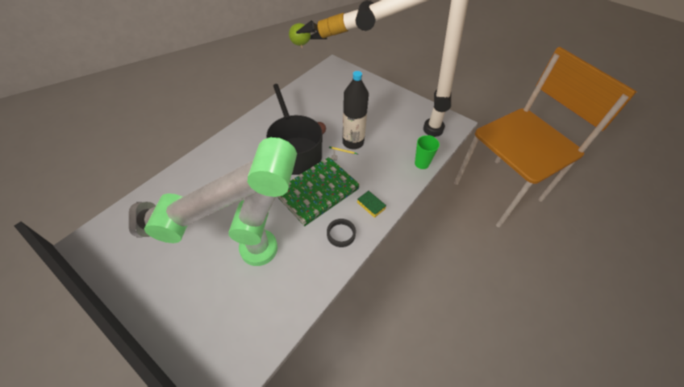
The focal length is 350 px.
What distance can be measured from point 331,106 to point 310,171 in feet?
1.334

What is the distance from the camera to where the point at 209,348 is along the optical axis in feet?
3.021

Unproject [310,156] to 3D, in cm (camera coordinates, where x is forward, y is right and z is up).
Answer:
(122.7, -11.2, 12.9)

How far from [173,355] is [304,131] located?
0.856m

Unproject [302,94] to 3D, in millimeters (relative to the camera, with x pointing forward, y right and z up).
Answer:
(1559, -175, 442)

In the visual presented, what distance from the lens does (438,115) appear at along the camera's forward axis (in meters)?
1.344

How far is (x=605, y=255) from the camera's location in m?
2.015

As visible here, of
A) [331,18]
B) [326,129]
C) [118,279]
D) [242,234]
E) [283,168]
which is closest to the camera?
[283,168]

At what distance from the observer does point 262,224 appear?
0.948m

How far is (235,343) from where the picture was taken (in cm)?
92.9

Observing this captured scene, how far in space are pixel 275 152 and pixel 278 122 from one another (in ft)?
1.974

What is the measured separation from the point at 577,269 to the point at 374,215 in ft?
4.917

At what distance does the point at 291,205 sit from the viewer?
116.1cm

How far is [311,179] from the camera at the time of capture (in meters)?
1.230

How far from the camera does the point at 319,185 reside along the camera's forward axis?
1214 mm

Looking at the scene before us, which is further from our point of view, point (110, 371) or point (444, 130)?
point (110, 371)

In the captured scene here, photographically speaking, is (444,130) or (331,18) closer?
(331,18)

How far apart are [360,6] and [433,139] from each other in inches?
19.90

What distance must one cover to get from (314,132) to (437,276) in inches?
43.43

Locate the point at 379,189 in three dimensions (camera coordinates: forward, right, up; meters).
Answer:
(1.250, 0.135, 0.016)

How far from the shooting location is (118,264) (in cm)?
105.8

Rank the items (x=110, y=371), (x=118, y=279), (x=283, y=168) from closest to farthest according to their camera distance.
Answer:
1. (x=283, y=168)
2. (x=118, y=279)
3. (x=110, y=371)

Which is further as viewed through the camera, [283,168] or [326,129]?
[326,129]
